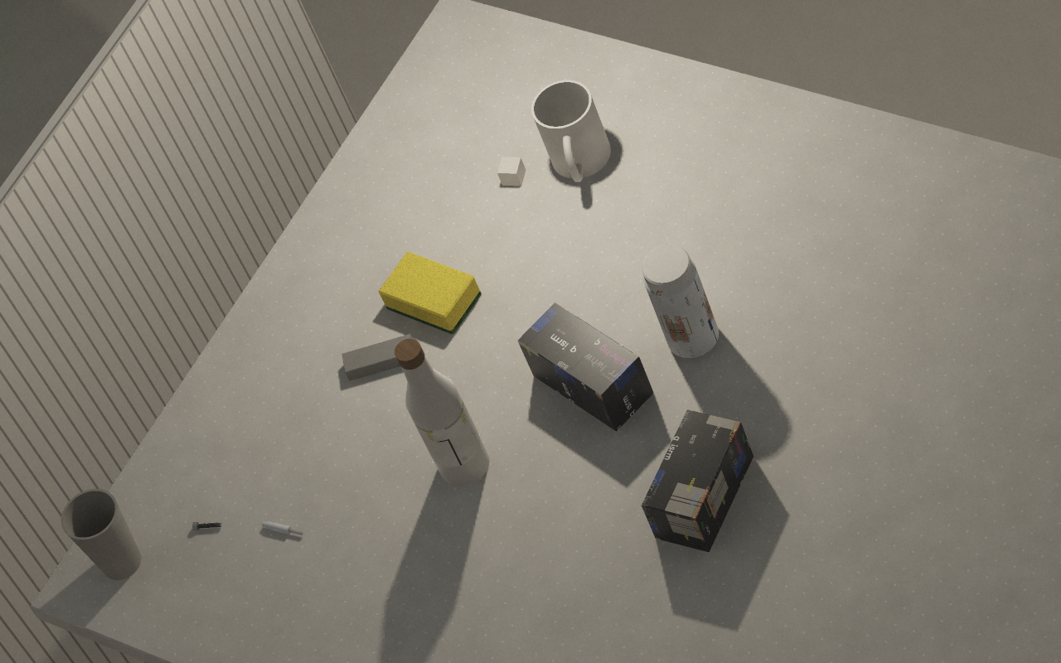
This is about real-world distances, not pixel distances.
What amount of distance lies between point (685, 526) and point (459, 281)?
0.476 meters

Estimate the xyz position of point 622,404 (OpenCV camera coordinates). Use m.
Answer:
(0.104, 0.083, 3.685)

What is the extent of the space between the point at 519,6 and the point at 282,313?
141.1cm

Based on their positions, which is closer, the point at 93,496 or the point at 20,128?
the point at 93,496

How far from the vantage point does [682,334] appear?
3.692 meters

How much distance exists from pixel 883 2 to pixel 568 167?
1.303 meters

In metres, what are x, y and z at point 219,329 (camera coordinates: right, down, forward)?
(-0.378, -0.003, 3.945)

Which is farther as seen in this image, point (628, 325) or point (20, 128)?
point (20, 128)

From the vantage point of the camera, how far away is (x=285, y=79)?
14.549 ft

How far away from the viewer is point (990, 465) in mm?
3548

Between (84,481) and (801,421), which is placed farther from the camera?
(84,481)

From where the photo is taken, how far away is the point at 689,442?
3.582 m

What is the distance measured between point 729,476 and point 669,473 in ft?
0.226

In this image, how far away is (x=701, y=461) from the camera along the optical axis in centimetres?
356.2

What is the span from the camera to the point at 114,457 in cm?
433.7

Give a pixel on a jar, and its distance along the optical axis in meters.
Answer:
(680, 302), 3.644 meters

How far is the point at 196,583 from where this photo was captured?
12.241 feet

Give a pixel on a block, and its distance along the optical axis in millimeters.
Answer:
(371, 359), 3832 millimeters

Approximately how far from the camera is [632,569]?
358.9 cm
